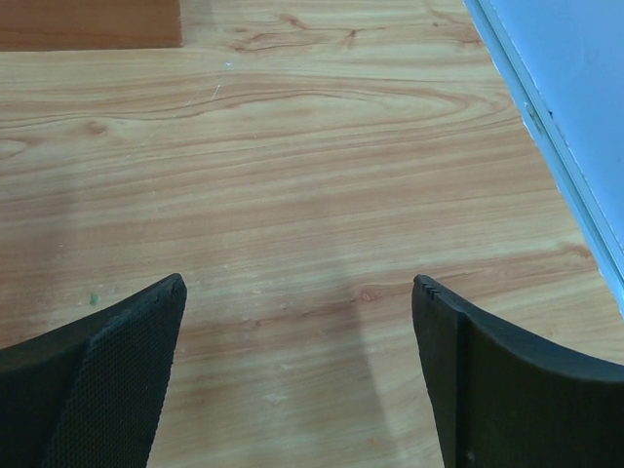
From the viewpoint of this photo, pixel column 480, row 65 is 0.29m away.
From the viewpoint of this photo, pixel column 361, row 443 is 0.18m away.
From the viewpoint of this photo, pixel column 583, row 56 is 0.32m away.
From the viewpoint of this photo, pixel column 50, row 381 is 0.07m away.
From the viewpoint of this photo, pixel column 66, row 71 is 0.22m away.
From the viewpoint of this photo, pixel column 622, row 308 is 0.28m away.
